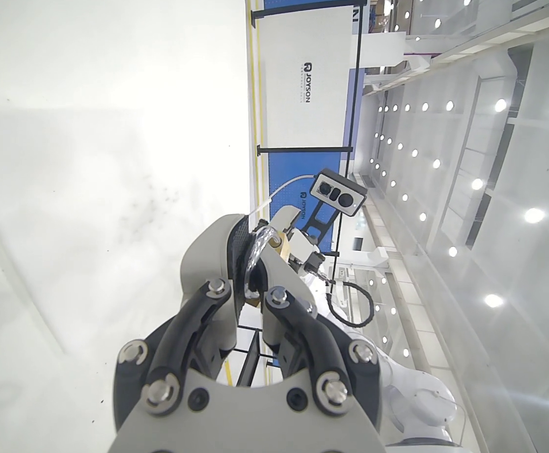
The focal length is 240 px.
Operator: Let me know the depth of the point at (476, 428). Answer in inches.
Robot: The depth is 204.8 in.
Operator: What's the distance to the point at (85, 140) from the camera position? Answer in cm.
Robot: I'd say 18.5 cm.
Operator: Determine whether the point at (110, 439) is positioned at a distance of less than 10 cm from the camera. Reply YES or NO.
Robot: NO
